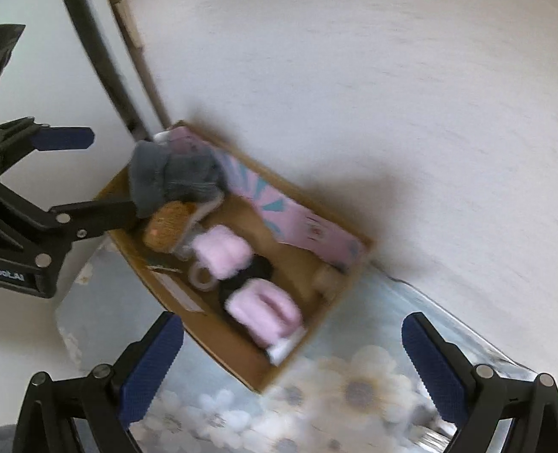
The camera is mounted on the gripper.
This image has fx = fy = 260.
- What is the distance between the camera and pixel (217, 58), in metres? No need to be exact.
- ~0.20 metres
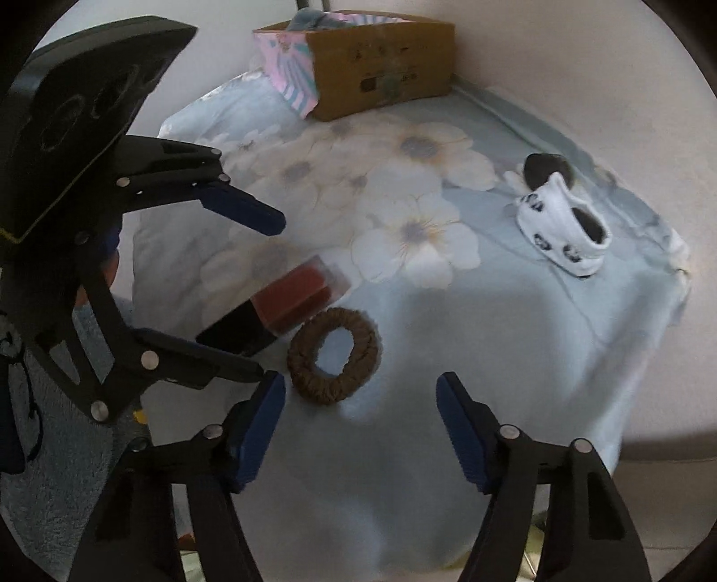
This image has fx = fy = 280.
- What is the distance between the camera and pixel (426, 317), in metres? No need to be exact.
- ~0.14 metres
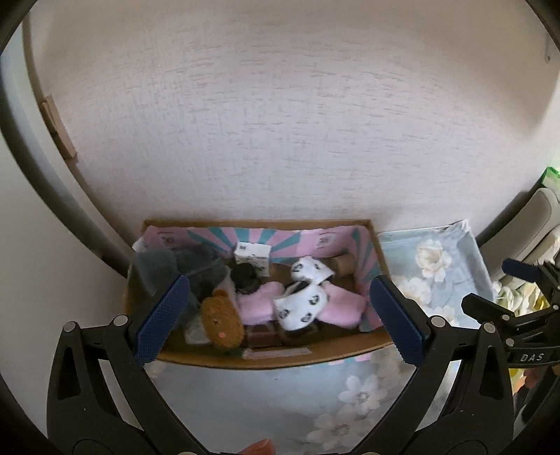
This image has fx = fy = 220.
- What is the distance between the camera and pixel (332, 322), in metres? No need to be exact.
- ~0.27 metres
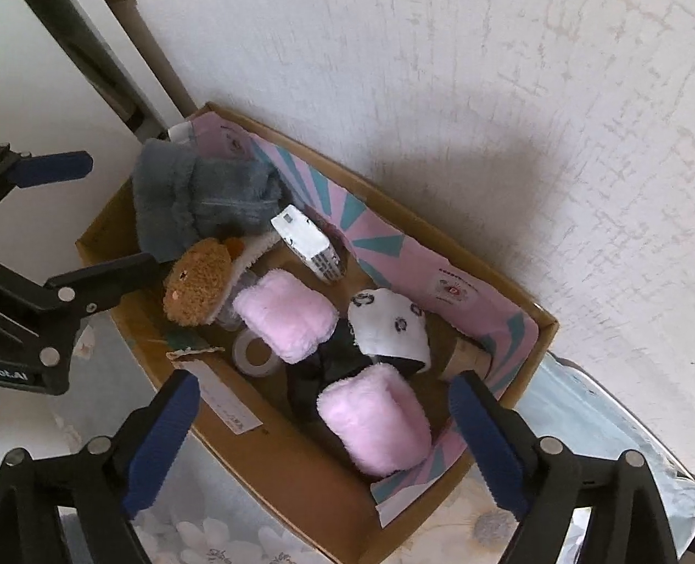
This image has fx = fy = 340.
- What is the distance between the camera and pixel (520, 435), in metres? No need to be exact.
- ~0.07 metres
